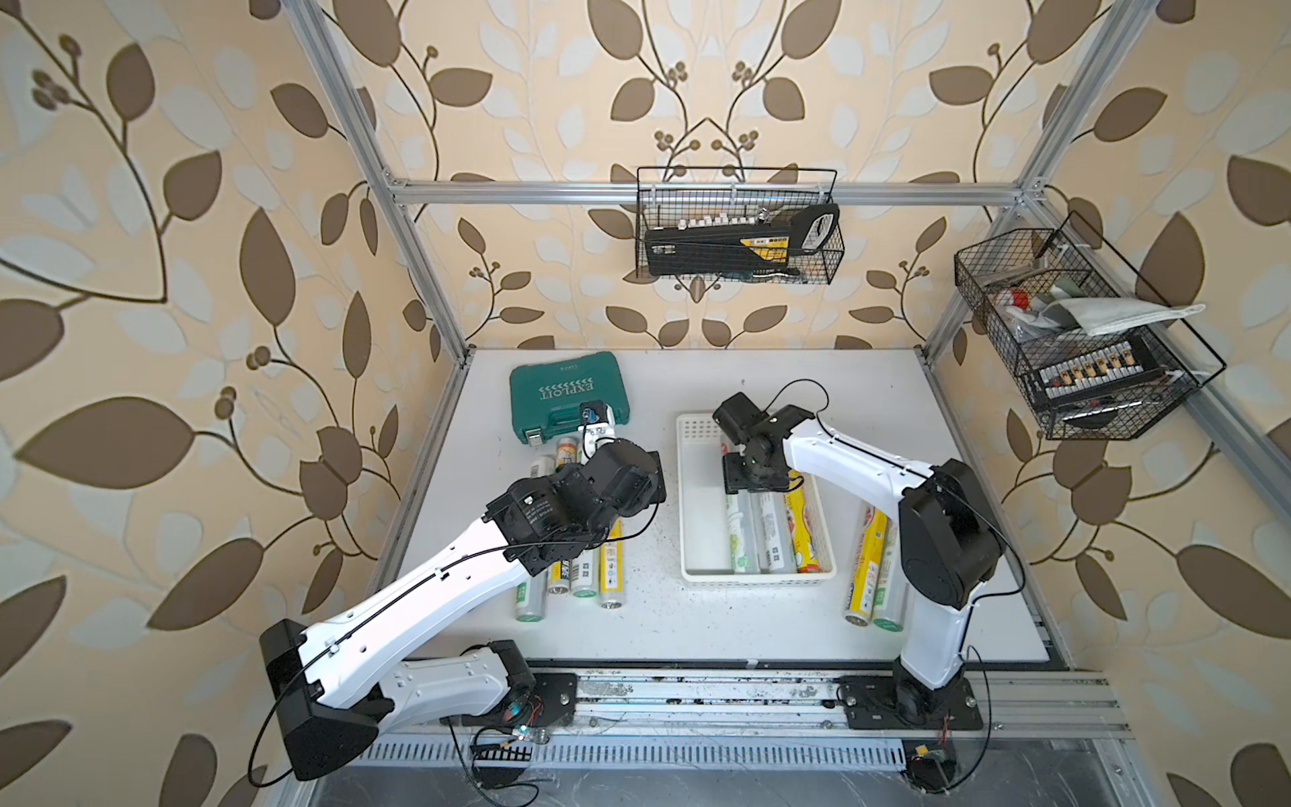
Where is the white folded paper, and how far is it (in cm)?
(1094, 316), 65.1 cm
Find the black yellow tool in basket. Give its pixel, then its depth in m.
(768, 244), 0.829 m
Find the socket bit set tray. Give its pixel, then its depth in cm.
(1107, 366), 67.7 cm
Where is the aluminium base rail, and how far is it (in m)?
(624, 719), 0.741 m
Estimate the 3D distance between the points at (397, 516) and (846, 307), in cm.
107.7
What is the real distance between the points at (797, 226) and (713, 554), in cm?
59.3
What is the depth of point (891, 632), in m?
0.815
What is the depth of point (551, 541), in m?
0.460
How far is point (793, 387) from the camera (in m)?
0.834
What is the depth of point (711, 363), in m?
1.257
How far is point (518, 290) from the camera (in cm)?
112.2
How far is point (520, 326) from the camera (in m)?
1.206
